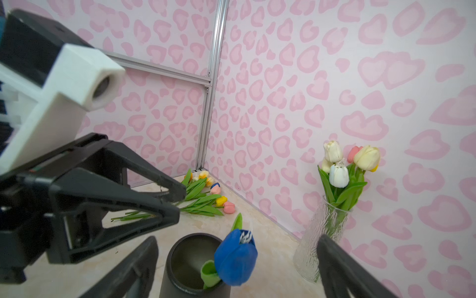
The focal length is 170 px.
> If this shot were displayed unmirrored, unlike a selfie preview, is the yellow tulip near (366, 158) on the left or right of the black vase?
right
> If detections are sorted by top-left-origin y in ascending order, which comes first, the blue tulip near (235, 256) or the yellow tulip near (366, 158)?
the yellow tulip
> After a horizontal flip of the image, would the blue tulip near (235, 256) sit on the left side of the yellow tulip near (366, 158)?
no
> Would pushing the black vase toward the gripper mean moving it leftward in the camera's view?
no
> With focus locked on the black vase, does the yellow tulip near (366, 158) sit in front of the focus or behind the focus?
behind the focus
